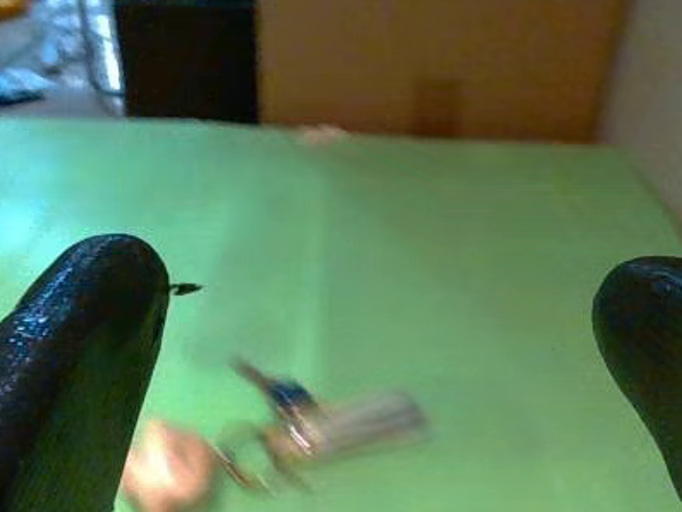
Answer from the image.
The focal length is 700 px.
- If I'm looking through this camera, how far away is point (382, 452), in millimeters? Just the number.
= 317
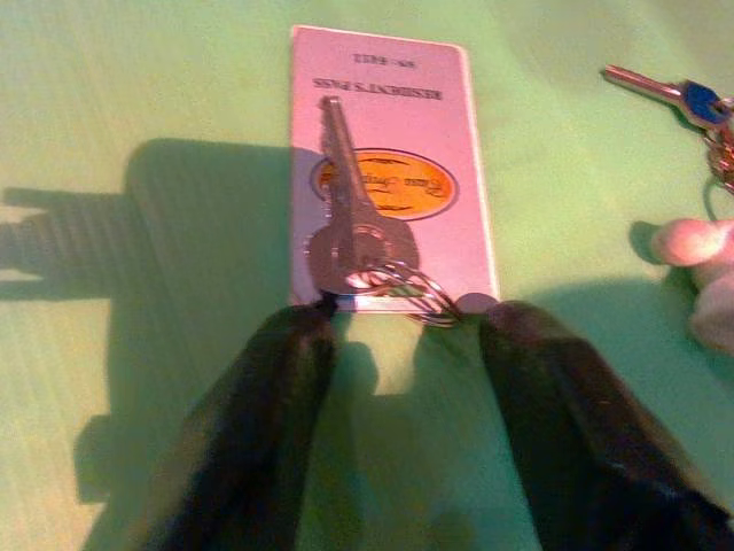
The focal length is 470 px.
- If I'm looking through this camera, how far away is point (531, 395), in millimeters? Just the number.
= 80
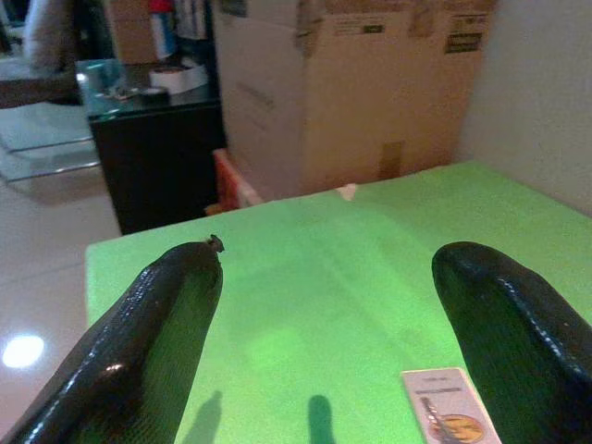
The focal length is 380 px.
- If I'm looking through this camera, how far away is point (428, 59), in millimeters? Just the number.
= 539
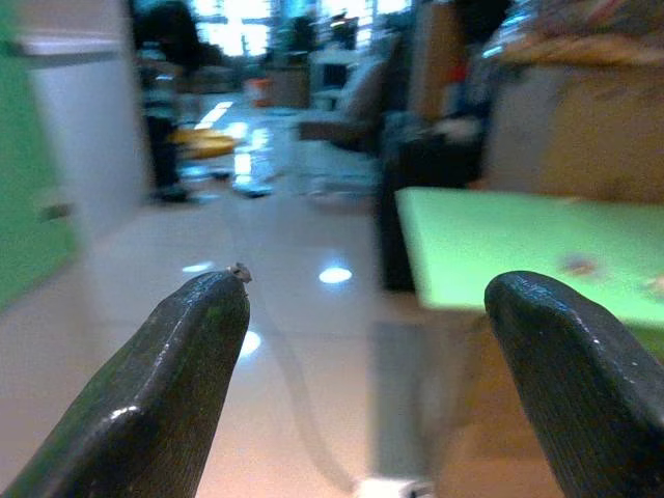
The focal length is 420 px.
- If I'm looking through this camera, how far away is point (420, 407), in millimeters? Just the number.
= 1015
